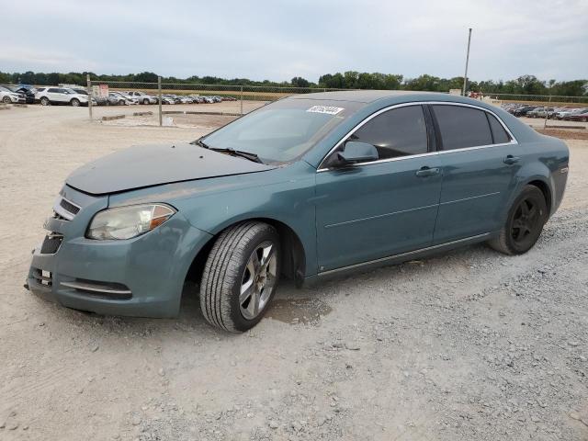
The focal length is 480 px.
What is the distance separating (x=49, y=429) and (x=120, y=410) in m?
0.33

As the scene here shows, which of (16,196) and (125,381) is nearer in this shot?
(125,381)

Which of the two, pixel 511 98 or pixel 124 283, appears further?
pixel 511 98

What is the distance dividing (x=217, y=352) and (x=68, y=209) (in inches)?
50.0

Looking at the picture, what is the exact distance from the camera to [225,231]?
9.88 feet

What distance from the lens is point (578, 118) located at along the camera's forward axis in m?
39.8

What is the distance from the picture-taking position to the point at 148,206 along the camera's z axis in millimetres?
2758

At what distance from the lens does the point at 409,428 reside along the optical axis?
95.7 inches

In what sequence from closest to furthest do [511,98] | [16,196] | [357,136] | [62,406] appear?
[62,406], [357,136], [16,196], [511,98]

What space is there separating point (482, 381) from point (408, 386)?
458mm

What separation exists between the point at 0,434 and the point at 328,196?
228 centimetres

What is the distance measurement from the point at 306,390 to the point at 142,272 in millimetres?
1138

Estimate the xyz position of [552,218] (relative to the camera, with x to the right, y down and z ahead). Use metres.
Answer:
(3.48, -0.03, 6.46)

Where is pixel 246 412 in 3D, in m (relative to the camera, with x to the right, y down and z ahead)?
(-0.24, 0.99, 2.48)

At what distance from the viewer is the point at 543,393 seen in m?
2.74

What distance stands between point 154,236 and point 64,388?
93cm

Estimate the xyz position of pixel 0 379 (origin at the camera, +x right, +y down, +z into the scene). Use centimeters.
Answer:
(-159, 86, 261)

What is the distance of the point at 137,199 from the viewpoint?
2.78 m

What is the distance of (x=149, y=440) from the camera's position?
226 centimetres

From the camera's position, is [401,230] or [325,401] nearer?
[325,401]

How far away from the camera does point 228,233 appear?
3006mm

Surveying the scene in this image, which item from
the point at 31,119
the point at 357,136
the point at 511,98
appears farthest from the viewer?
the point at 511,98

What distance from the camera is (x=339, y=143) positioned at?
3.47m
